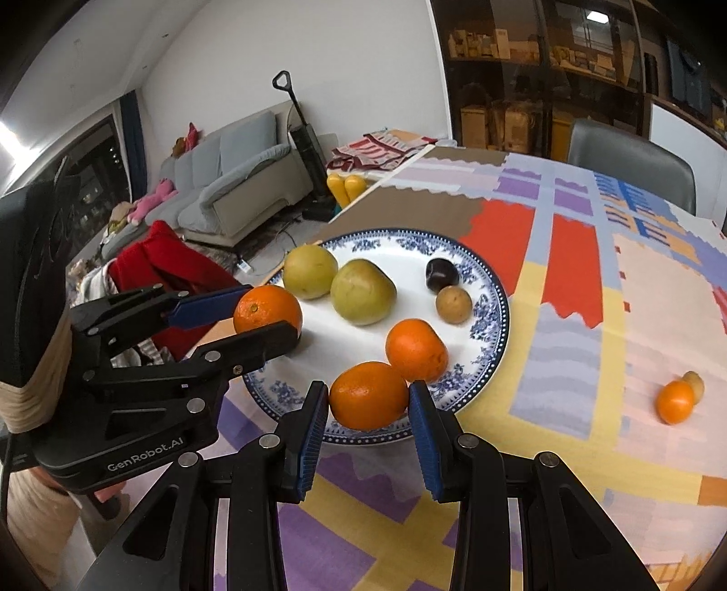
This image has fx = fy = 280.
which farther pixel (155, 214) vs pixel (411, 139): pixel (155, 214)
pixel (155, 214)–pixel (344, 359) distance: 3.3 m
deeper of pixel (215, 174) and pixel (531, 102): pixel (215, 174)
